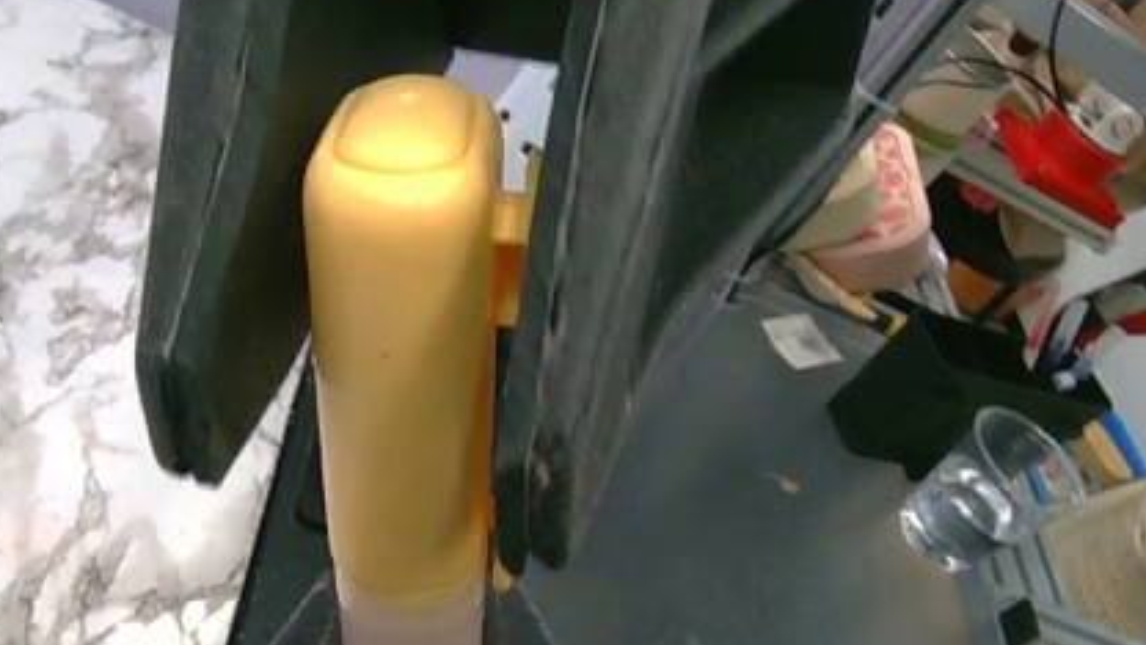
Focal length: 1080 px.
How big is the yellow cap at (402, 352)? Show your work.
Real size ≈ 4.5 cm
Endpoints: (402, 78), (402, 599)
Apparent size = 599 - 78 = 521 px
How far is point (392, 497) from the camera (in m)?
0.09
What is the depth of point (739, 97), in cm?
12.2
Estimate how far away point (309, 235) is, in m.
0.08
